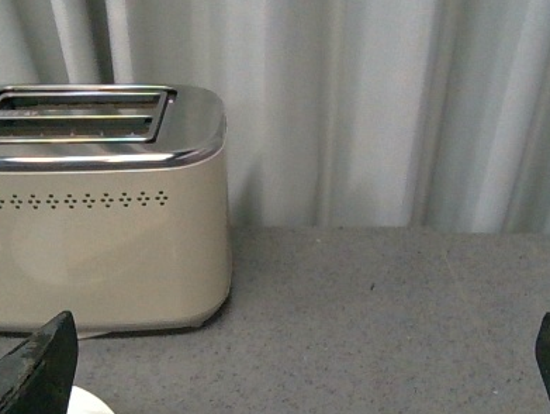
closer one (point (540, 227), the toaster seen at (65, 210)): the toaster seen at (65, 210)
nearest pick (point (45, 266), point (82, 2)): point (45, 266)
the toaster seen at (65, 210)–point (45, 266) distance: 5.8 centimetres
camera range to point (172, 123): 44.5 centimetres
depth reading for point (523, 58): 55.4 centimetres
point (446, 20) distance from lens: 55.4 centimetres
